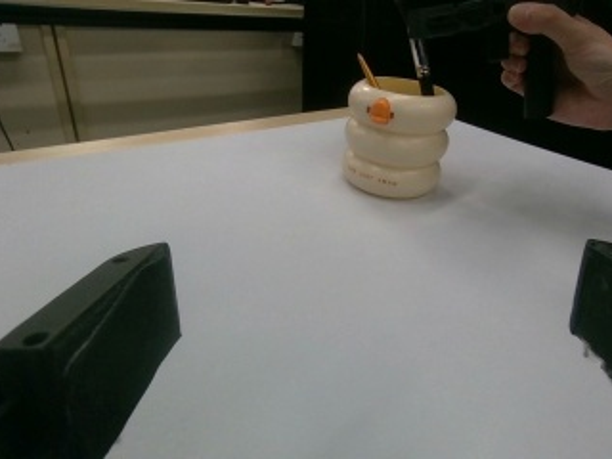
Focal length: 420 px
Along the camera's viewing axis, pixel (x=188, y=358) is 22.0 cm out.
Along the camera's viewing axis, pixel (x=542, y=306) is 27.3 cm out.
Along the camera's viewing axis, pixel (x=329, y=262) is 30.3 cm out.
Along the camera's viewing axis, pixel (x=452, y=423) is 19.5 cm out.
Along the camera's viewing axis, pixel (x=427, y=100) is 35.4 cm out.
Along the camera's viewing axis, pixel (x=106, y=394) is 6.8 cm out.
